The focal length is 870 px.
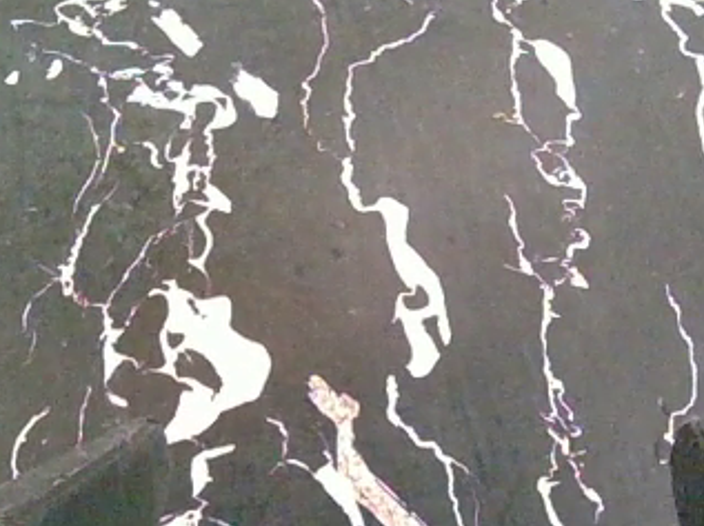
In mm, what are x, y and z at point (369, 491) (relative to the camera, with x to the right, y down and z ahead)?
(4, 53, 198)

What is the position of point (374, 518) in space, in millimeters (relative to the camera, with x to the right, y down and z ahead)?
(5, 58, 195)

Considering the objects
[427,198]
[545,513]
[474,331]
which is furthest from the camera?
[427,198]

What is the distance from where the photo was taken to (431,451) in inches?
7.94

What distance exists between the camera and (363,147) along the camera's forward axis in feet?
0.807

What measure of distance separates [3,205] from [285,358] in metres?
0.089

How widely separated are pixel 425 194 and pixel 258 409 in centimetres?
7.4

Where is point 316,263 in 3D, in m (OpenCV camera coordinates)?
(-0.009, 0.000, 0.228)

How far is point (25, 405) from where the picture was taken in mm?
212

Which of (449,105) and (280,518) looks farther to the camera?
(449,105)

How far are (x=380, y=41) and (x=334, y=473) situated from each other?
0.436 ft

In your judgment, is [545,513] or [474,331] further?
[474,331]

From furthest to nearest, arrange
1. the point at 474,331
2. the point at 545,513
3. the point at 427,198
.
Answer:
1. the point at 427,198
2. the point at 474,331
3. the point at 545,513

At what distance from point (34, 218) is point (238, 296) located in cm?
6.0

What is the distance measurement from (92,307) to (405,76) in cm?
10.9

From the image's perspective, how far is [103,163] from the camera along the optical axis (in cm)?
24.7

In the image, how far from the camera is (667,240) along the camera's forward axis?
0.747ft

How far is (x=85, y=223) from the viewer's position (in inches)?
9.34

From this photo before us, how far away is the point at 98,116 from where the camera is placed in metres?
0.255

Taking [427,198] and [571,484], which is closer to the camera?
[571,484]

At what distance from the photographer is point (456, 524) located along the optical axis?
19.3 centimetres

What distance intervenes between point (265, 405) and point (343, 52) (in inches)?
4.41

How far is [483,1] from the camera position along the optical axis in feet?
0.894
